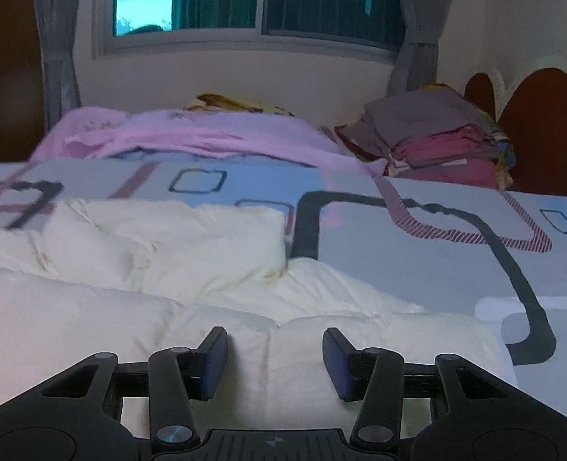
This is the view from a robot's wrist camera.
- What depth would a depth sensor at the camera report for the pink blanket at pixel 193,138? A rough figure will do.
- about 61cm
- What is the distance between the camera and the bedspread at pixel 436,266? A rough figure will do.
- about 31cm
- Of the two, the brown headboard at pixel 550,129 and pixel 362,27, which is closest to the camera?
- the brown headboard at pixel 550,129
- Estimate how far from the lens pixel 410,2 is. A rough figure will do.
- about 135cm
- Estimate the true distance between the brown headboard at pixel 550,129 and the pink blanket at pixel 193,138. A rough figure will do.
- about 128cm
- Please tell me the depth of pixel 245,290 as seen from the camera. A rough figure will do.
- about 22cm
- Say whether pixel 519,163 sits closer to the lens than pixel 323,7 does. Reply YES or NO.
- YES
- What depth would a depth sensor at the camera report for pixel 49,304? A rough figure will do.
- about 18cm
